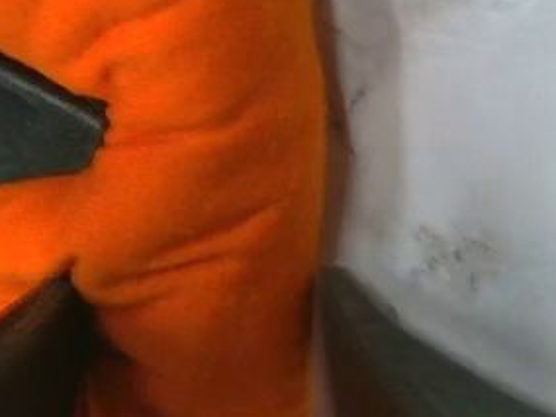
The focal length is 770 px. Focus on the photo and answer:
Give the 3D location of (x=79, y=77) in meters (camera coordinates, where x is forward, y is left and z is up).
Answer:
(0.125, 0.033, 0.022)

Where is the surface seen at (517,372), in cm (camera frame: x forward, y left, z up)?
(14.5, -4.4, -3.0)

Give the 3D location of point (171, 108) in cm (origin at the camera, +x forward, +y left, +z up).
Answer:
(12.4, 1.7, 1.6)

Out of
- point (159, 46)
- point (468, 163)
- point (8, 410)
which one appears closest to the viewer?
point (8, 410)

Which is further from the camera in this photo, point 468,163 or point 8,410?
point 468,163

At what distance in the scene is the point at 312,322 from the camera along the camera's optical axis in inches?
5.89

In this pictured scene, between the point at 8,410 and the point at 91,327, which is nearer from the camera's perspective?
the point at 8,410

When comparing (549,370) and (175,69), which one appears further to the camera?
(549,370)

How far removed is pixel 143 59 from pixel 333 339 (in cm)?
5.5

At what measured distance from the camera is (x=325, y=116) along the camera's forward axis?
0.152 m

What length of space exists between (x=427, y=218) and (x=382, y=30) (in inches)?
1.43

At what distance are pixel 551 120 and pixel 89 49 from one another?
7.9 centimetres

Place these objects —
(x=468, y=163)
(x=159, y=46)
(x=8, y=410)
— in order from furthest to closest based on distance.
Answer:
1. (x=468, y=163)
2. (x=159, y=46)
3. (x=8, y=410)

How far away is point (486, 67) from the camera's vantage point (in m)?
0.136

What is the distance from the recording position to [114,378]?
138 mm

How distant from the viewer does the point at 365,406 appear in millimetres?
97

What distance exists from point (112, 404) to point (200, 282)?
0.096ft

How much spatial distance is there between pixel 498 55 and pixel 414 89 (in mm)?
16

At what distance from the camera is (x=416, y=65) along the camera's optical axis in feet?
0.466

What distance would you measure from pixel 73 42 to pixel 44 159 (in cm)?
2.4

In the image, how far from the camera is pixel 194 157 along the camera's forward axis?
0.126 metres

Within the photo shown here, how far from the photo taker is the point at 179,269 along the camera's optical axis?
0.432ft

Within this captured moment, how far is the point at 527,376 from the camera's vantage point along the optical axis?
14.4 centimetres
